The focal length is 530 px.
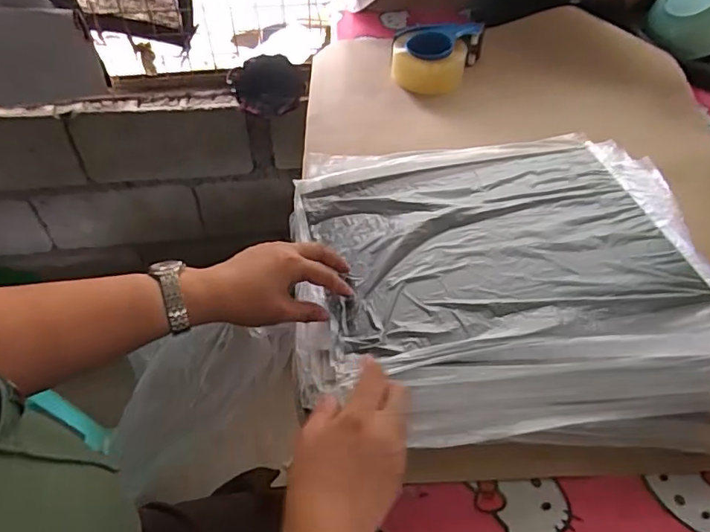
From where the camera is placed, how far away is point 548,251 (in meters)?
0.57

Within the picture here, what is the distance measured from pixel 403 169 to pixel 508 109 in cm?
30.1

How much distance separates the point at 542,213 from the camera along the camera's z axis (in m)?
0.61

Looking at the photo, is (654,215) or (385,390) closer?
(385,390)

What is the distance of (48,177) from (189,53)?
1.545 feet

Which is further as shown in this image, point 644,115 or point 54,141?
point 54,141

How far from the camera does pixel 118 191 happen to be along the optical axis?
1318mm

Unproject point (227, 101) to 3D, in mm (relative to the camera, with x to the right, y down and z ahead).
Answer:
(-290, -375, 1191)

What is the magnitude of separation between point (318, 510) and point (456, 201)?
1.234 feet

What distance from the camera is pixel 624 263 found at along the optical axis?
0.56 metres

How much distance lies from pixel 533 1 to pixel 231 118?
679mm

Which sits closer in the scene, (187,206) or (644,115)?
(644,115)

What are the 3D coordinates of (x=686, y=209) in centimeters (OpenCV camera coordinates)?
(43.4, -7.5, 69.7)

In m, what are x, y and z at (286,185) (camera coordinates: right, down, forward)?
(-0.177, -0.208, 1.360)

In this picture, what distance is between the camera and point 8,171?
1.22 meters

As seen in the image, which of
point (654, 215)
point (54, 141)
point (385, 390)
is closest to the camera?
point (385, 390)

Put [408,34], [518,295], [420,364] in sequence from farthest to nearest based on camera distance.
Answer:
[408,34]
[518,295]
[420,364]

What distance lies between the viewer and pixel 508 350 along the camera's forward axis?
49.1 centimetres

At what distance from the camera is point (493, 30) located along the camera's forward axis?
937 mm

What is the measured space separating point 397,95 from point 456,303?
44.7cm

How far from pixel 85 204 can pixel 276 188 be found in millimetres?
481

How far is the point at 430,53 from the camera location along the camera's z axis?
2.786 ft

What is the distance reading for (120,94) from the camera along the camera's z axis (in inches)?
45.79
